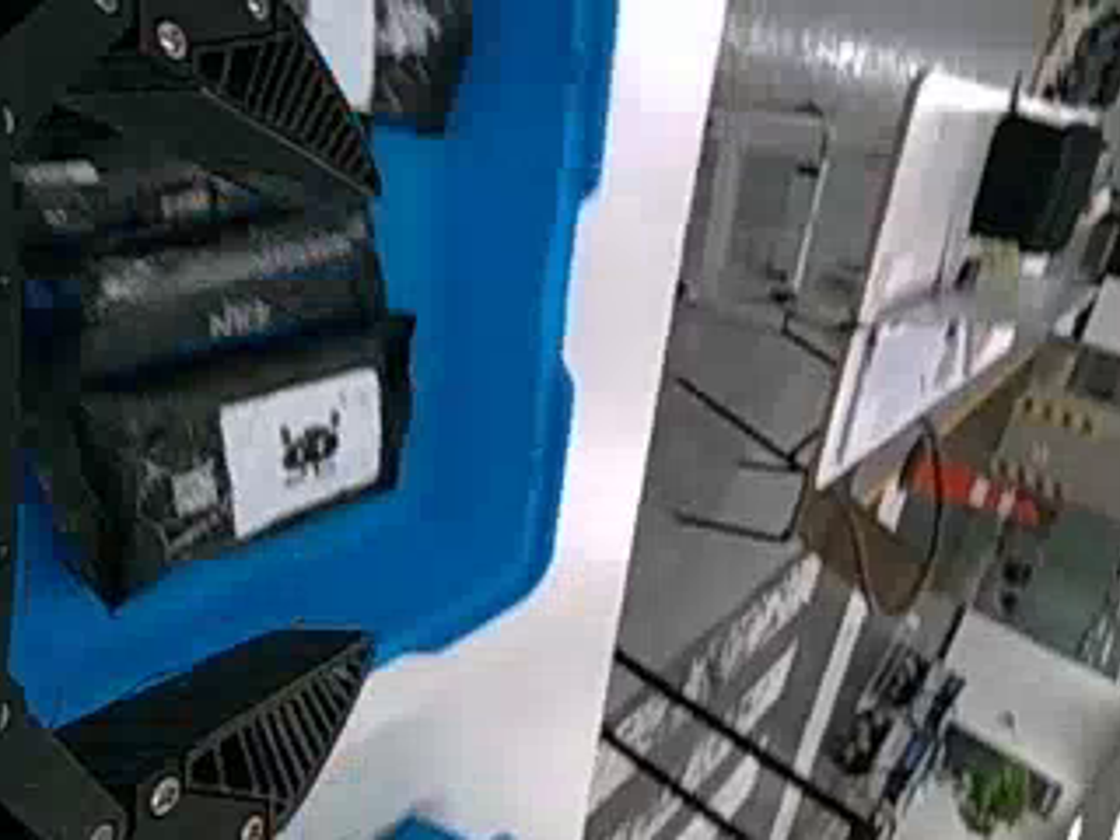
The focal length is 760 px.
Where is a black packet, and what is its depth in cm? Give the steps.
Pixel: (197, 456)
Edges: (51, 496), (403, 433)
Size in pixels = √((403 - 51)² + (496 - 433)²) = 358 px
Physical size ≈ 12.9 cm
Depth = focal length × physical size / size in pixels = 760 × 12.9 / 358 = 27.4 cm
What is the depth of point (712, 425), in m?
2.43
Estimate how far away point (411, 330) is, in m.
0.33
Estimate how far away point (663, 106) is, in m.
0.44
